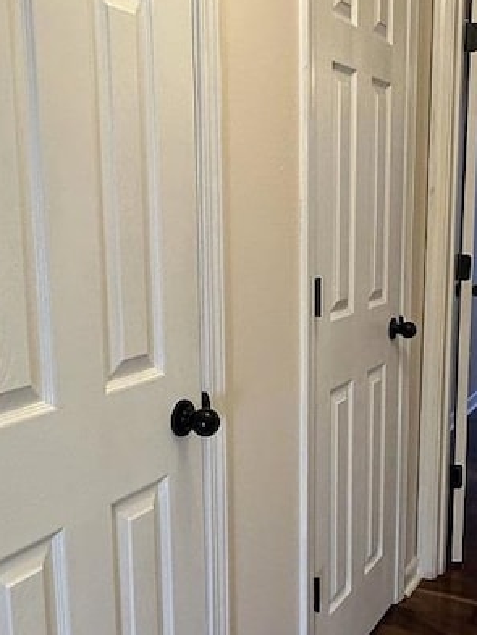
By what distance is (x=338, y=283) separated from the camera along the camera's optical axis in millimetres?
1978

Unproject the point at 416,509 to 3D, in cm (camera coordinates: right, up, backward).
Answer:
(64, -69, -263)

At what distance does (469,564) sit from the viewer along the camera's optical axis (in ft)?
9.02

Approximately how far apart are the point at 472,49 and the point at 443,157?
0.39m

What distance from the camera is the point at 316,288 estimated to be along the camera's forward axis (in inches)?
72.5

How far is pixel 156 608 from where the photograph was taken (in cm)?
137

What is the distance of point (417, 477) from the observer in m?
2.60

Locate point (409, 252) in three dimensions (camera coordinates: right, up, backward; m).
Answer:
(0.55, 0.21, -2.39)

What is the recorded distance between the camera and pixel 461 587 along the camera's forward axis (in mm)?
2592

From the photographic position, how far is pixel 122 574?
1.29m

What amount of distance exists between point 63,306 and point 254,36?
2.41ft

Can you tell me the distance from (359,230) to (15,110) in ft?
3.93

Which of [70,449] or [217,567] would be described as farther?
[217,567]

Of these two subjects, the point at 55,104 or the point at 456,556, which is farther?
the point at 456,556

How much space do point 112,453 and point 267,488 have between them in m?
0.55

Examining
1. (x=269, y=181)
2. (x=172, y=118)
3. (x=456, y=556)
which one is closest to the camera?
(x=172, y=118)

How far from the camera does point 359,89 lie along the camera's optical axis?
199 cm

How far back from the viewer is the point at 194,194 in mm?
1391

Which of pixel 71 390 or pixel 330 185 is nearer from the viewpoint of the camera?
pixel 71 390

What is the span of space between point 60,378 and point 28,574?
0.93 ft

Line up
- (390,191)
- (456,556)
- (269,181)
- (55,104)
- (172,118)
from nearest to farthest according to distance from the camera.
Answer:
(55,104), (172,118), (269,181), (390,191), (456,556)

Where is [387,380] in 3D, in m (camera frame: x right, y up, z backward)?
(0.47, -0.20, -2.31)

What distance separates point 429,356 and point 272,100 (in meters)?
1.25
